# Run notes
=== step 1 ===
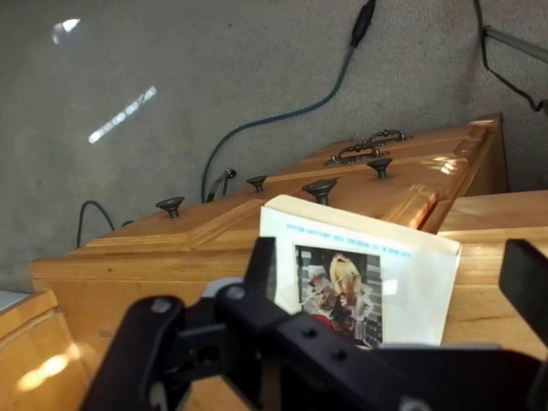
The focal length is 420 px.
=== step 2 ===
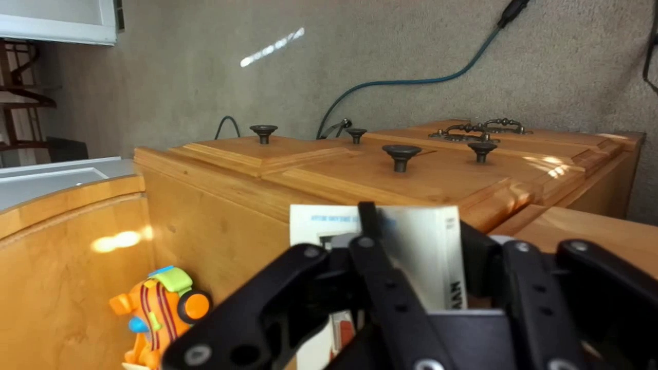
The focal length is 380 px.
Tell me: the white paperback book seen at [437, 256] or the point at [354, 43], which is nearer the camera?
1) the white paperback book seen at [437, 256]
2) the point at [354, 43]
1
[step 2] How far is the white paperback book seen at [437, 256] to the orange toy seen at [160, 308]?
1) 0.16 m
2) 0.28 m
2
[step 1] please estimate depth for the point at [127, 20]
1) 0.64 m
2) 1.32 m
2
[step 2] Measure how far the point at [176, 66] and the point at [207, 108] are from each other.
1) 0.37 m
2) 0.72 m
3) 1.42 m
1
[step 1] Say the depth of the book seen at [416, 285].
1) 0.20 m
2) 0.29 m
1
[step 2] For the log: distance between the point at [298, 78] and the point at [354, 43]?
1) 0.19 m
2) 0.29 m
2
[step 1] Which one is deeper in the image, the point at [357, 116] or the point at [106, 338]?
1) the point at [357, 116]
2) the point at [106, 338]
1
